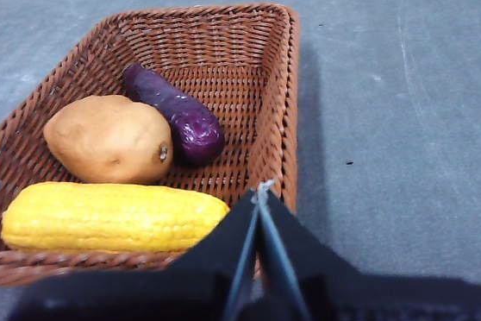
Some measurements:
### open gripper how much for the tan potato?
80 mm.

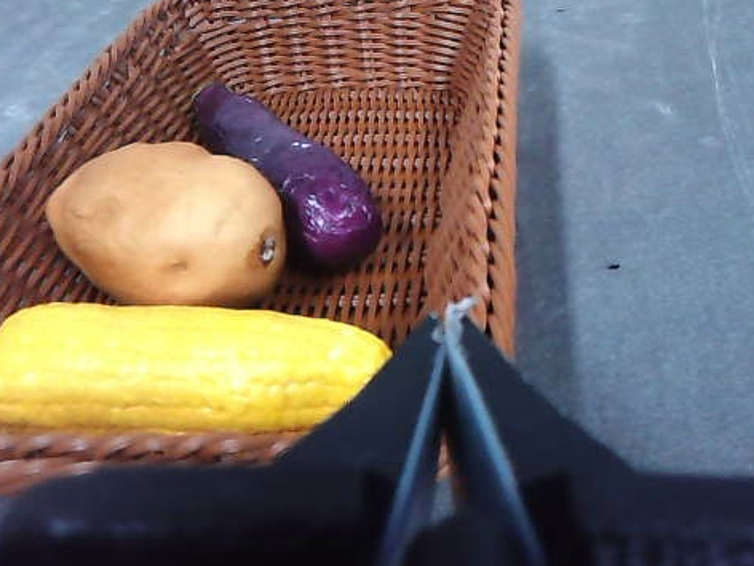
### open gripper how much for the potato?
80 mm.

